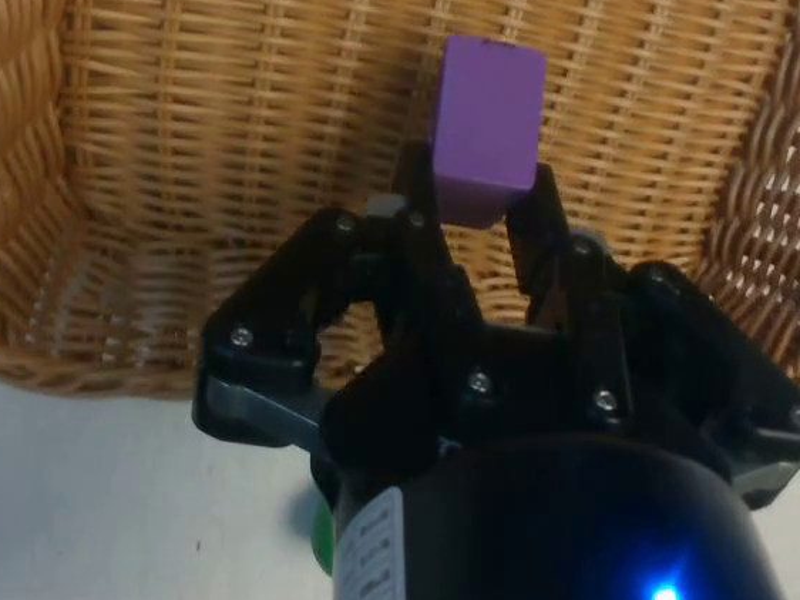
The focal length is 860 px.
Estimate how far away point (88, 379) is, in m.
0.256
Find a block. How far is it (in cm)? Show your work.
Location: (491, 81)
Opposite edges: (477, 227), (495, 42)
Size in pixels = √((495 − 477)² + (227 − 42)²) = 186 px
Real size ≈ 4.8 cm
Depth = focal length × real size / size in pixels = 860 × 4.8 / 186 = 22.2 cm
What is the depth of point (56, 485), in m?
0.348
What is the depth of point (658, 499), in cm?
11.3
